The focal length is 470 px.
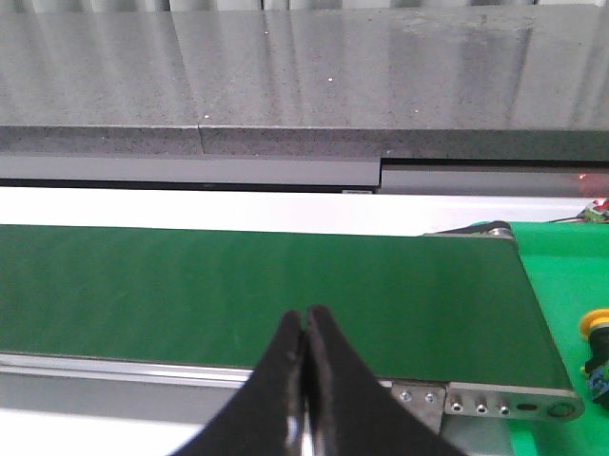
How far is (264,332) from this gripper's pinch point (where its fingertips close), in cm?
22.5

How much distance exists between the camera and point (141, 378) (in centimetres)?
32.6

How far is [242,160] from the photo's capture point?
1.950 feet

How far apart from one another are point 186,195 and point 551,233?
430mm

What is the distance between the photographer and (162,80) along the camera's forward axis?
0.696 m

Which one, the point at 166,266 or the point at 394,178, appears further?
the point at 394,178

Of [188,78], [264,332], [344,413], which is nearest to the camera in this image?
[344,413]

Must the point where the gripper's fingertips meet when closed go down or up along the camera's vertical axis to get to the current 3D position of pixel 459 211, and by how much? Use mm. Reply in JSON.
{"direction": "up", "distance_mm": 39}

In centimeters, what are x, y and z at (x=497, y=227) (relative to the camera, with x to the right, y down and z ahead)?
(17.4, 0.9, 42.0)

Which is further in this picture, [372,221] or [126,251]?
[372,221]

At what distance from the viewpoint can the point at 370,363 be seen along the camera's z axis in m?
0.309

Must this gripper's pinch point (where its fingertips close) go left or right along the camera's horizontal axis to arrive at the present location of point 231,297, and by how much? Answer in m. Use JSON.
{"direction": "left", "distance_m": 0.057}

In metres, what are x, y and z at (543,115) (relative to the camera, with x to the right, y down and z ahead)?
(0.279, -0.117, 0.545)

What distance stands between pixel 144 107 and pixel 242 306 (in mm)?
371

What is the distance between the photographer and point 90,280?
387mm

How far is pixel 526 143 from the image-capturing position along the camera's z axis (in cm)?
52.8

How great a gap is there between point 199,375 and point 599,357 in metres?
0.295

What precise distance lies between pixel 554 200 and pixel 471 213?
0.105 metres

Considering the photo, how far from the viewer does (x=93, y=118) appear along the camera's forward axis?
59.3 centimetres

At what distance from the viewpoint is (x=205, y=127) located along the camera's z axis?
56.0cm

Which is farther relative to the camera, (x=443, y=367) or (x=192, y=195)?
(x=192, y=195)

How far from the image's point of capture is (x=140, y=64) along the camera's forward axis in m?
0.758

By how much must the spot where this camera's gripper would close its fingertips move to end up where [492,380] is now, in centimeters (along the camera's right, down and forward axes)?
(11.6, 7.0, 17.8)

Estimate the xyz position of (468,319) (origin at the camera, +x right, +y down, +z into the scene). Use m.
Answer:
(0.119, 0.073, 0.336)

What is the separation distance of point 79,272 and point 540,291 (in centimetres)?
41.7

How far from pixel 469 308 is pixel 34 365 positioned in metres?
0.314

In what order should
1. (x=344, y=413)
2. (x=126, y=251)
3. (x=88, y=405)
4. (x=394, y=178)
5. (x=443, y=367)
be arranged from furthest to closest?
(x=394, y=178)
(x=126, y=251)
(x=88, y=405)
(x=443, y=367)
(x=344, y=413)
